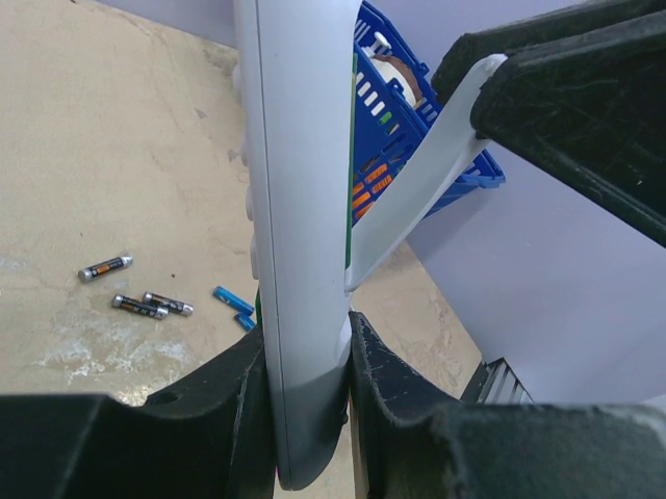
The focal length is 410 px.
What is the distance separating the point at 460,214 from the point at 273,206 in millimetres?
739

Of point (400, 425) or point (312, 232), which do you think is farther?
point (312, 232)

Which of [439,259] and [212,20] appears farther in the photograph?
[439,259]

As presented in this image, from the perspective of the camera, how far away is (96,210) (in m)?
0.352

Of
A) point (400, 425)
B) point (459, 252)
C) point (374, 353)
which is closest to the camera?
point (400, 425)

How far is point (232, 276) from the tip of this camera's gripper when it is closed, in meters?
0.293

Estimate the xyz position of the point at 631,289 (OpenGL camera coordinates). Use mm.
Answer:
(470, -59, -647)

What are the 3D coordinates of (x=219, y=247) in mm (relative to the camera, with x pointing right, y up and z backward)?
(-128, 5, -430)

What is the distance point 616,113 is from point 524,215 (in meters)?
0.696

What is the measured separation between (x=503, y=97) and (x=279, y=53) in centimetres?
3.9

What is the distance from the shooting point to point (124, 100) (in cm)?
45.3

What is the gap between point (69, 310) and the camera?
11.53 inches

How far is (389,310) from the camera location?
0.602 m

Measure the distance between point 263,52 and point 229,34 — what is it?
73.7 centimetres

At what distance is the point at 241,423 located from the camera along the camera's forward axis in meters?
0.075

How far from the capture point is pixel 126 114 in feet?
1.452

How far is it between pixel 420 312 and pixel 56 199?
518 millimetres

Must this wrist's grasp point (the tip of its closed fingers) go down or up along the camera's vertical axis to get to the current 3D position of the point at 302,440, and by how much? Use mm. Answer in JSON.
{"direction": "down", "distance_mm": 23}

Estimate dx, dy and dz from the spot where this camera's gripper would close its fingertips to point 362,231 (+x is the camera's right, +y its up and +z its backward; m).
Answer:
(0.014, 0.030, 0.045)

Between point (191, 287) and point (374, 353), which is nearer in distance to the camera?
point (374, 353)

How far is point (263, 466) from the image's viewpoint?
0.323ft

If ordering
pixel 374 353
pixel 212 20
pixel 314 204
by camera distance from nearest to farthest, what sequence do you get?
pixel 314 204, pixel 374 353, pixel 212 20

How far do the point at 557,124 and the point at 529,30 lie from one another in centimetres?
3.6

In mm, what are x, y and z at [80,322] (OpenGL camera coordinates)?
(-189, -51, -293)

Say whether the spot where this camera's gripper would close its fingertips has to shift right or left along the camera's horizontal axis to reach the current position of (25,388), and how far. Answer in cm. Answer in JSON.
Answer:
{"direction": "left", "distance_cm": 18.8}

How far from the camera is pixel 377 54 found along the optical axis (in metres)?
0.676

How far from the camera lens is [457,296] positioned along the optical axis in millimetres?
797
